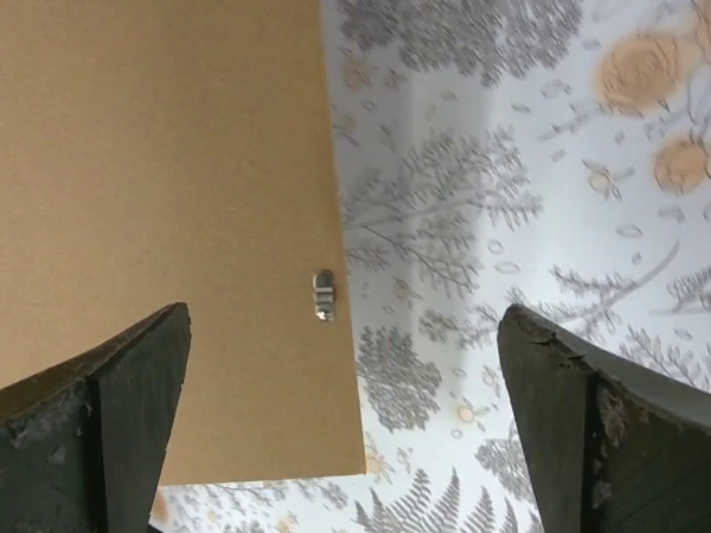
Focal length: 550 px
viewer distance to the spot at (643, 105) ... 0.209 meters
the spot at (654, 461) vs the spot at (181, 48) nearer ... The spot at (654, 461)
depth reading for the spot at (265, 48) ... 0.199 meters
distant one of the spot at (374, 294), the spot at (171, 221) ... The spot at (374, 294)
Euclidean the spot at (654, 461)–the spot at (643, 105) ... 0.175 meters
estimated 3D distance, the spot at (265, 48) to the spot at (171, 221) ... 0.077 meters
